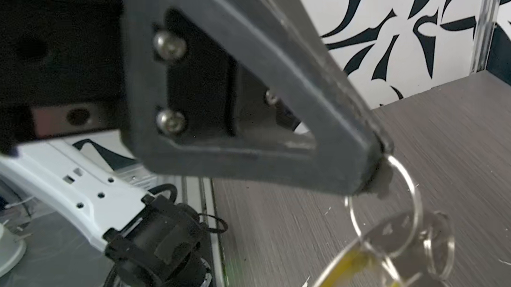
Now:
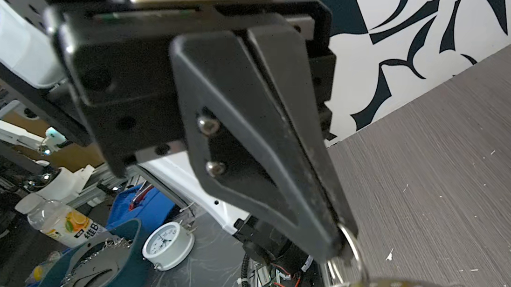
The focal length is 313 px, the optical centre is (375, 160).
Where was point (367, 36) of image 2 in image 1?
hidden
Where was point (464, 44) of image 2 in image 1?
[395, 77]
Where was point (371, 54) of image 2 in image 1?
hidden
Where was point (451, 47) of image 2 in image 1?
[383, 77]
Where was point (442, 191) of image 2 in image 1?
[366, 219]
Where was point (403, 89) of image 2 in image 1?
hidden
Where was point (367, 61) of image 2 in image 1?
hidden
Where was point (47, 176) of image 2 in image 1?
out of view
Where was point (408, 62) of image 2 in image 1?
hidden
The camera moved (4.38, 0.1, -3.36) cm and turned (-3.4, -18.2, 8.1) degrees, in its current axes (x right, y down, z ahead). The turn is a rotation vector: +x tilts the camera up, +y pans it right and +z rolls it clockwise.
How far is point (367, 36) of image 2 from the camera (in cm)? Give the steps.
Same point in image 1: hidden, so can't triangulate
Depth ~ 68.9 cm
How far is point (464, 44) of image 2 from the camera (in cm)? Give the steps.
Same point in image 1: (395, 77)
Lens distortion: small, but non-square pixels can throw off triangulation
Depth ~ 77.6 cm
